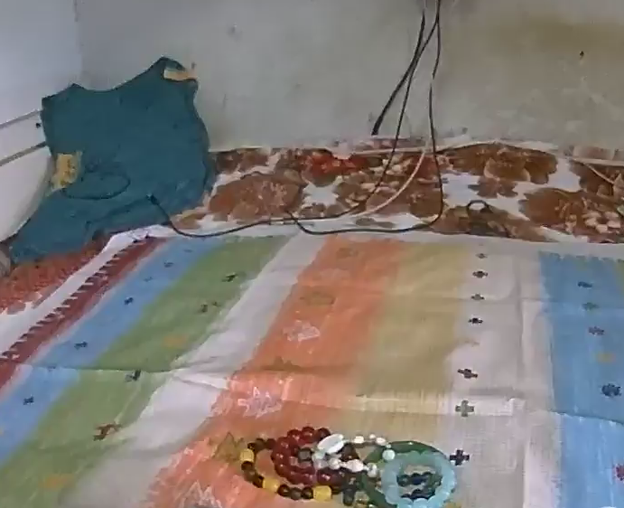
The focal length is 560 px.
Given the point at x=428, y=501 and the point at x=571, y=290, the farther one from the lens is the point at x=571, y=290.
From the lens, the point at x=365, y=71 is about 115 cm away.
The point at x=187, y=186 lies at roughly 110 cm from the camera.
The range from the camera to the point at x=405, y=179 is 105 cm.
